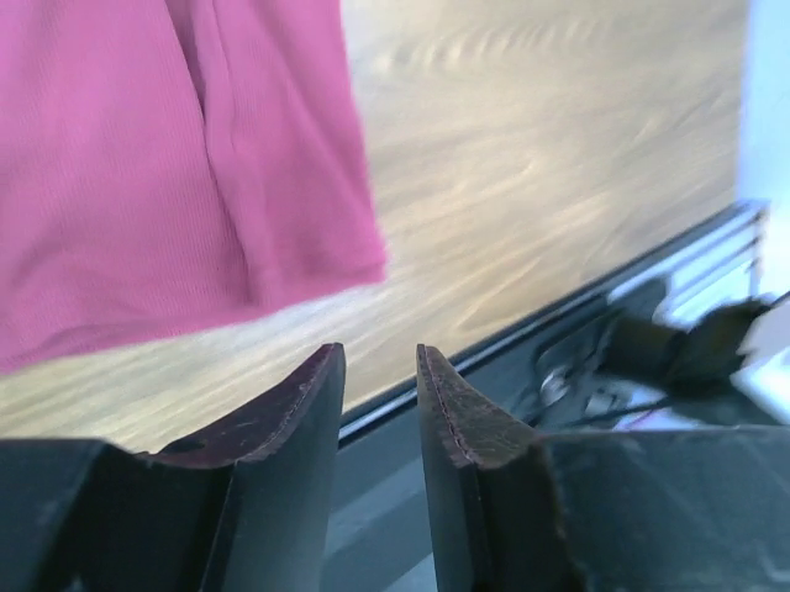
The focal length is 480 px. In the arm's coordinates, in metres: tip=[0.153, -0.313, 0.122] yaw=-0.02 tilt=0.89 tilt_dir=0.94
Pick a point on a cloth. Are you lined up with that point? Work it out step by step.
Cloth: at (185, 191)
Where the gripper would land if lowered straight down: (252, 298)
Error right in the picture ≈ -0.028 m
Error up in the picture ≈ 0.053 m
Picture right, in the arm's axes = (cos(yaw), sin(yaw)) = (cos(-0.02), sin(-0.02)) = (1.000, -0.020)
Picture up, in the arm's axes = (-sin(yaw), cos(yaw)) = (0.020, 1.000)
Move = error right × picture right + error up × picture up = -0.028 × (1.000, -0.020) + 0.053 × (0.020, 1.000) = (-0.027, 0.054) m
Target = tip + move = (0.153, -0.313) + (-0.027, 0.054) = (0.126, -0.259) m
Length of the move = √((-0.027)² + 0.054²) = 0.060 m
Lined up (within 0.02 m)? 0.060 ≥ 0.02, so no
